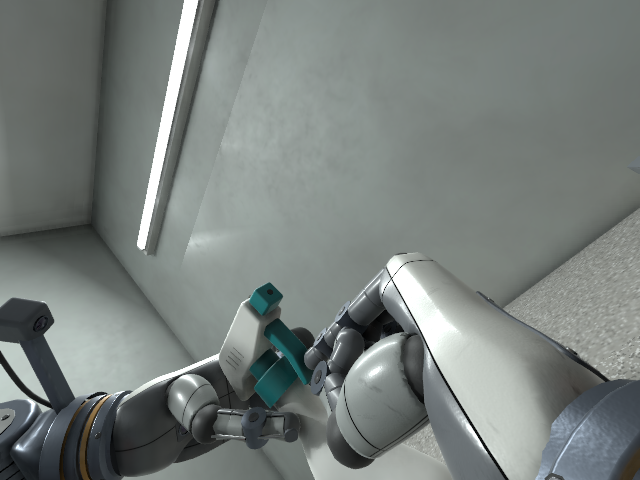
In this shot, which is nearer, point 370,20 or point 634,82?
point 634,82

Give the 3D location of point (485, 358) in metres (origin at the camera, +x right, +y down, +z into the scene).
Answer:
(0.042, 0.030, 0.069)

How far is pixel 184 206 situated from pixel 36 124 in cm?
72.5

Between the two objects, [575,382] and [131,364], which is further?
[131,364]

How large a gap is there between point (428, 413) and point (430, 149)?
1.904 ft

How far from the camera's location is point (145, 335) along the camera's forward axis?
1.281m

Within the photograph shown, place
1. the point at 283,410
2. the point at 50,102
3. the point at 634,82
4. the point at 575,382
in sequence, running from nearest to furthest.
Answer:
the point at 575,382 < the point at 283,410 < the point at 634,82 < the point at 50,102

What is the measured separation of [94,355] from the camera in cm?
112.9

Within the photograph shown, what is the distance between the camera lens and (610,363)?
0.871 ft

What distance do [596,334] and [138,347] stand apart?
1514 mm

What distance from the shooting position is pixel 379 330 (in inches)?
6.63

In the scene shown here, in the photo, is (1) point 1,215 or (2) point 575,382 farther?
(1) point 1,215

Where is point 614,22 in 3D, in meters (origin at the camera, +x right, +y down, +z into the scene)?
(0.437, -0.323, 0.401)

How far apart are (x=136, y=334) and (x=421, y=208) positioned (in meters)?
1.370

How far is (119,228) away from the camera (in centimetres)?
140.5

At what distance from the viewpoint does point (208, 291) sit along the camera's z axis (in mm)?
1112

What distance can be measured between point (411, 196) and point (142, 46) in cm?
110.3

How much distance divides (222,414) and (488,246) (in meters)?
0.561

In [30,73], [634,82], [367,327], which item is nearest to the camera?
[367,327]

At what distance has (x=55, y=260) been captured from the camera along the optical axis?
1334mm

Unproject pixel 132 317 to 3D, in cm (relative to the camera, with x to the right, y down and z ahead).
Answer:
(-90.9, 37.6, 131.2)

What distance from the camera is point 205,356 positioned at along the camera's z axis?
1243 millimetres

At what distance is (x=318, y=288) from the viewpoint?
0.807 m
